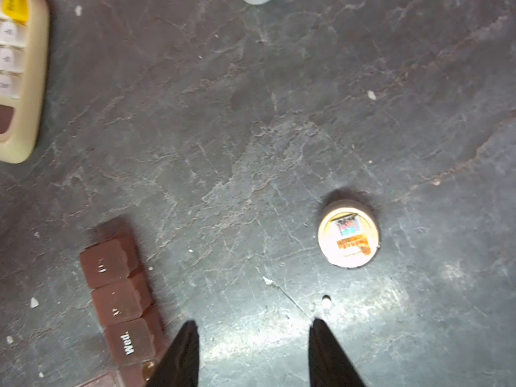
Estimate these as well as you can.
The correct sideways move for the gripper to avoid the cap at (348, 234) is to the left.
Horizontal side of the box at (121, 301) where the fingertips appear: right
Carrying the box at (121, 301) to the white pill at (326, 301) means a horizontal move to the right in the frame.
